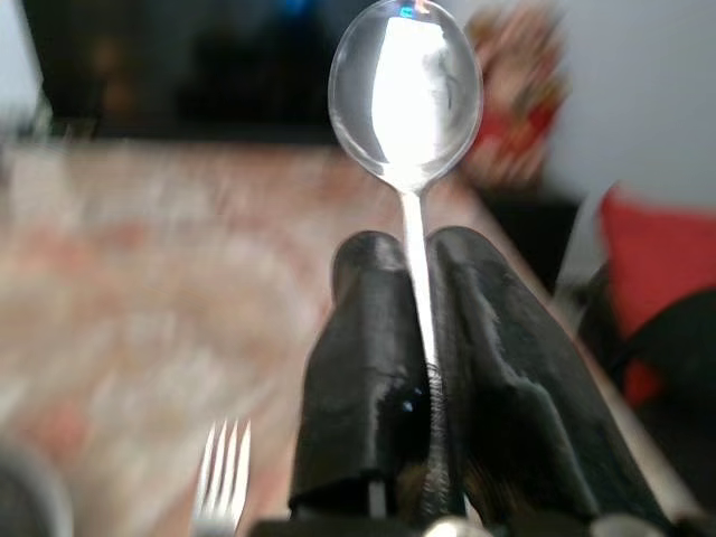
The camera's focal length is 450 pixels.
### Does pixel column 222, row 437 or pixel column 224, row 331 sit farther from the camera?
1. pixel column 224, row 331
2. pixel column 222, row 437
1. pixel column 224, row 331

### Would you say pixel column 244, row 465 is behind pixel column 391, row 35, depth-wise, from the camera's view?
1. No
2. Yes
2. Yes

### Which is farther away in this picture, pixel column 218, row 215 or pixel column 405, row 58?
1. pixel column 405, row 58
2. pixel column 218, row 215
2. pixel column 218, row 215

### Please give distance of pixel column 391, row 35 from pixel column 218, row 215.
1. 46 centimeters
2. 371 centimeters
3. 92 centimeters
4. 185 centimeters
1. 46 centimeters

